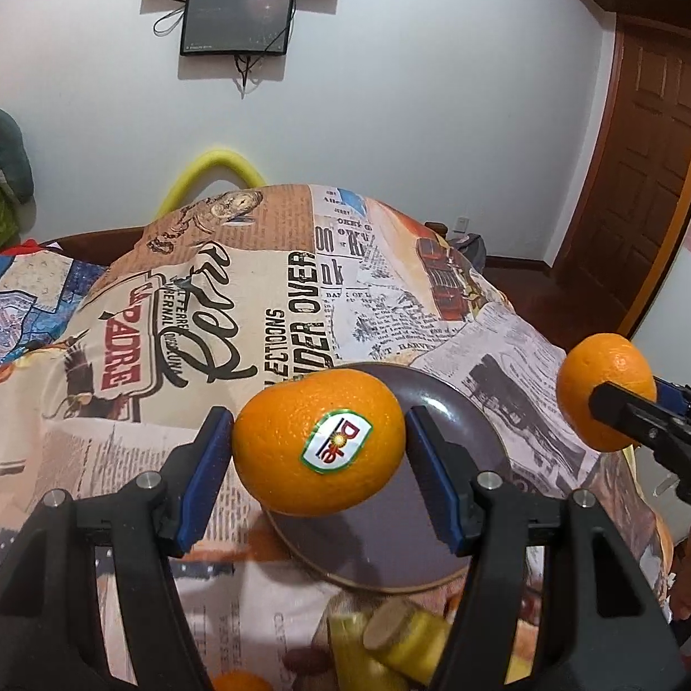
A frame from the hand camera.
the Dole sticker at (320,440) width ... 14 millimetres.
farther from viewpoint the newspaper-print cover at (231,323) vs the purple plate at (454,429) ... The newspaper-print cover.
